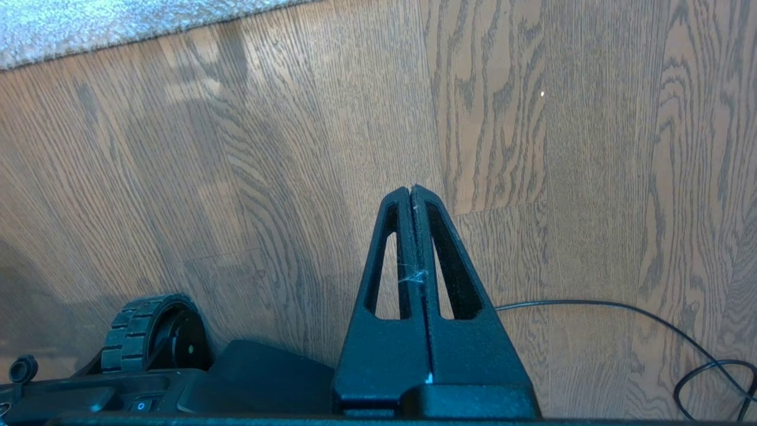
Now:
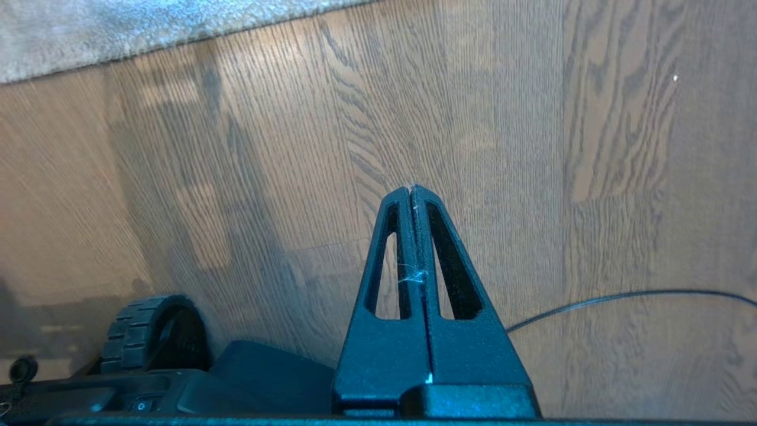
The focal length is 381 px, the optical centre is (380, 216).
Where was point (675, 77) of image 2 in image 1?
[542, 93]
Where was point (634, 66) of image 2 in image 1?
[500, 82]
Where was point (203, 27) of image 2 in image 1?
[69, 43]
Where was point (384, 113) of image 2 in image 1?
[260, 127]
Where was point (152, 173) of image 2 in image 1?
[40, 184]
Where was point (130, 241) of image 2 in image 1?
[26, 250]
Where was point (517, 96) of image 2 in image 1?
[388, 110]
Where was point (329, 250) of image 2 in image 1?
[223, 260]
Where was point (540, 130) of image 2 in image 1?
[416, 144]
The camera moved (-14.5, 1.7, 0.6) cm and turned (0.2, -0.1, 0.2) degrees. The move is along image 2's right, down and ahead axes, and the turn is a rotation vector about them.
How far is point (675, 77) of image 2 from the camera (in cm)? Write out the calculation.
Match in image 1: (542, 93)
Lens distortion: small
Corrected for the turn = (542, 93) rotated by (-0.2, 0.1, -0.2) degrees = (542, 94)
Disparity in x = 542 − 675 = -133 px
Pixels from centre = 542 − 380 = 162 px
Depth = (focal length × move right − pixels from centre × move ahead) / disparity = (381 × (-14.5) − 162 × 0.6) / (-133) = (-5524.5 − 97.2) / (-133) = -5621.7 / (-133) = 42.3 cm
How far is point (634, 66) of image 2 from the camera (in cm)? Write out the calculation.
Match in image 1: (500, 82)
Lens distortion: small
Corrected for the turn = (500, 82) rotated by (-0.2, 0.1, -0.2) degrees = (500, 83)
Disparity in x = 500 − 634 = -134 px
Pixels from centre = 500 − 380 = 120 px
Depth = (focal length × move right − pixels from centre × move ahead) / disparity = (381 × (-14.5) − 120 × 0.6) / (-134) = (-5524.5 − 72) / (-134) = -5596.5 / (-134) = 41.8 cm
